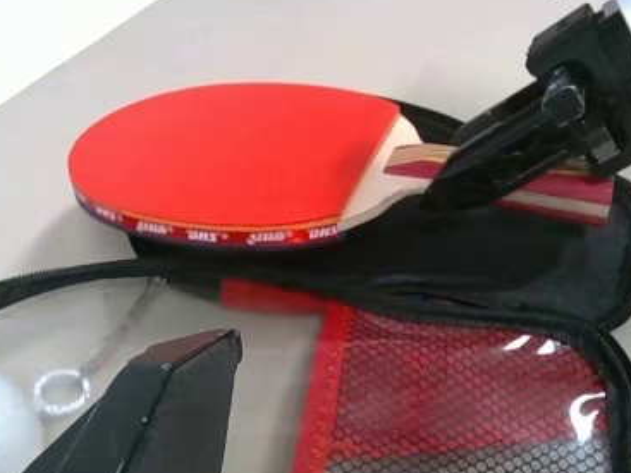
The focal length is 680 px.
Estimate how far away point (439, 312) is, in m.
0.277
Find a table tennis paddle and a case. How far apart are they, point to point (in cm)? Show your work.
Table tennis paddle: pixel (239, 160), depth ≈ 32.2 cm
Case: pixel (599, 248), depth ≈ 31.4 cm
Difference across the image ≈ 17.4 cm
Depth difference = 32.2 - 31.4 = 0.8 cm
Straight-line distance = sqrt(difference across the image^2 + depth difference^2) = sqrt(17.4^2 + 0.8^2) = 17.4 cm
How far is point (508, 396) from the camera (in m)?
0.255
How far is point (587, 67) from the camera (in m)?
0.250
